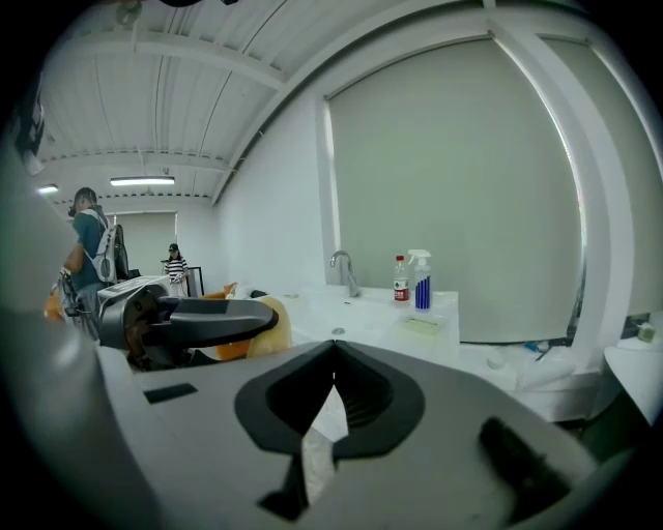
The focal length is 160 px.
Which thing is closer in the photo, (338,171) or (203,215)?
(338,171)

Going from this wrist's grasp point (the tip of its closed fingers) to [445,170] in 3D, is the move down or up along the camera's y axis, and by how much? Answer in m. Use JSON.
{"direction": "up", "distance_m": 0.539}

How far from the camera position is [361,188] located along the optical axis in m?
1.015

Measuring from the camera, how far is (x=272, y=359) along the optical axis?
7.1 cm

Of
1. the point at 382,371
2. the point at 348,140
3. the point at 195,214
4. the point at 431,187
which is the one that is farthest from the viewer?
the point at 195,214

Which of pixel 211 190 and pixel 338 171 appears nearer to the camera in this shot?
pixel 338 171

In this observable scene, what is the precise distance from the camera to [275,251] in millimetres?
1491

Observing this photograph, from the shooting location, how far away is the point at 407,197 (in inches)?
32.70

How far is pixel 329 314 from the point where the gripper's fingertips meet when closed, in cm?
74.7

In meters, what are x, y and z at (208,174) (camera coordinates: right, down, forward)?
(-2.535, -1.719, 2.408)

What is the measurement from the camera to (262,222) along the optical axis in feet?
5.353

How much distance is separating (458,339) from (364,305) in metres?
0.447

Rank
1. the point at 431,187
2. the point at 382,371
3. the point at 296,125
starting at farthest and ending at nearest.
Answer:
the point at 296,125
the point at 431,187
the point at 382,371

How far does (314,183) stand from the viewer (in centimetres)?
110.9

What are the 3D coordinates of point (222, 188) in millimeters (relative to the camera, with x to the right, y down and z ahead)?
(-2423, -1527, 2770)

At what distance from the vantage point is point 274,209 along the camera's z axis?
147.0 cm

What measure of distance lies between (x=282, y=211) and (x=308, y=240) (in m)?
0.458

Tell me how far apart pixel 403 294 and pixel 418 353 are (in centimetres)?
33.6

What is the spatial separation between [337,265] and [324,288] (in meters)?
0.205

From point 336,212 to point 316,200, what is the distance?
0.172m

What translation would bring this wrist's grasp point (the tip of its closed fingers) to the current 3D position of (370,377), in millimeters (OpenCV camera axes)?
(24, 5, -40)

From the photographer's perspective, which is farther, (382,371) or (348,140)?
(348,140)

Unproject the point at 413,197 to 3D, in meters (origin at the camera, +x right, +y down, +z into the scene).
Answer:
(0.449, -0.359, 0.808)

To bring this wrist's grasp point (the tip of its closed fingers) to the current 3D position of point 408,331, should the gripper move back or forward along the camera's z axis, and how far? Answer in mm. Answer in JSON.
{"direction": "forward", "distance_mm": 322}

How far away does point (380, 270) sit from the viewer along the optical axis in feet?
3.187

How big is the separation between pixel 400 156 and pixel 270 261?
1.447 m

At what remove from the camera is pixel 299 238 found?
1.241 meters
